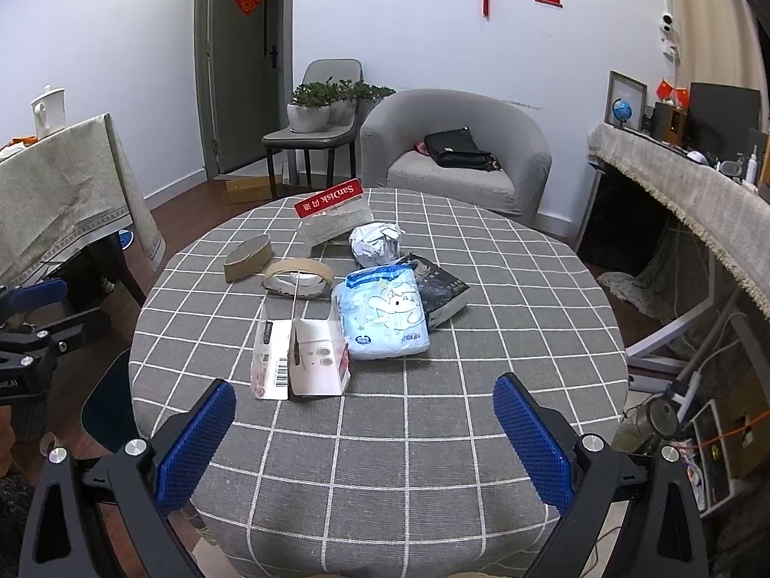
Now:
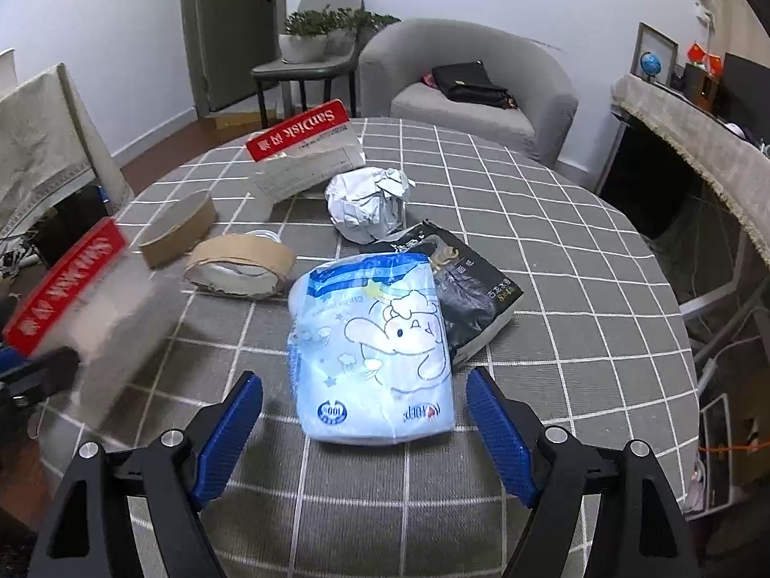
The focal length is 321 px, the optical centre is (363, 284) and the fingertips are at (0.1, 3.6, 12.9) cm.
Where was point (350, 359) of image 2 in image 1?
[371, 317]
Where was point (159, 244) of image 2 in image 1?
[239, 265]
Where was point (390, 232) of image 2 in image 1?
[390, 260]
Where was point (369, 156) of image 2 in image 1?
[375, 216]
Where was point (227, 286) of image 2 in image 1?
[291, 290]
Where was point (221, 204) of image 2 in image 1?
[274, 246]
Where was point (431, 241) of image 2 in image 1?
[414, 262]
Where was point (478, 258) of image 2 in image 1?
[442, 270]
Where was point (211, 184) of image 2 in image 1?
[263, 232]
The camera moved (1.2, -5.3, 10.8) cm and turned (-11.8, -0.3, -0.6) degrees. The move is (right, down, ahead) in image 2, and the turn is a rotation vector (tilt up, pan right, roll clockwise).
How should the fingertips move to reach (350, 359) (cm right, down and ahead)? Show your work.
In image 1: (371, 317)
Lens distortion: small
Without the rotation = (371, 317) rotated by (11.8, 0.3, 0.6) degrees = (373, 251)
Parallax in y = 251 - 359 = -108 px
Pixels from centre = 251 - 284 = -33 px
Depth = (focal length · move down - pixels from centre · move ahead) / parallax = (321 · (-5.3) - (-33) · 10.8) / (-108) = (-1701.3 - (-356.4)) / (-108) = -1344.9 / (-108) = 12.5 cm
Right of the camera = (x - centre x) · depth / focal length = (350 - 363) · 12.5 / 321 = -0.5 cm
Down from the camera = (y - centre y) · depth / focal length = (359 - 284) · 12.5 / 321 = 2.9 cm
From the fingertips = (right, down, depth) - fingertips = (-0.5, 2.9, 12.5) - (0.1, 3.6, 12.9) = (-0.6, -0.7, -0.4) cm
Is that point where the fingertips would close? yes
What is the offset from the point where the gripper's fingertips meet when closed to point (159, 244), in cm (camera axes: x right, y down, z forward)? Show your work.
In image 1: (239, 265)
Lens distortion: too large to triangulate
Estimated depth ≈ 17.3 cm
Right of the camera ≈ -13.0 cm
Down from the camera ≈ -2.6 cm
From the fingertips = (right, down, depth) - fingertips = (-13.0, -2.6, 17.3) - (0.1, 3.6, 12.9) = (-13.1, -6.2, 4.4) cm
Is that point where the fingertips would close? no
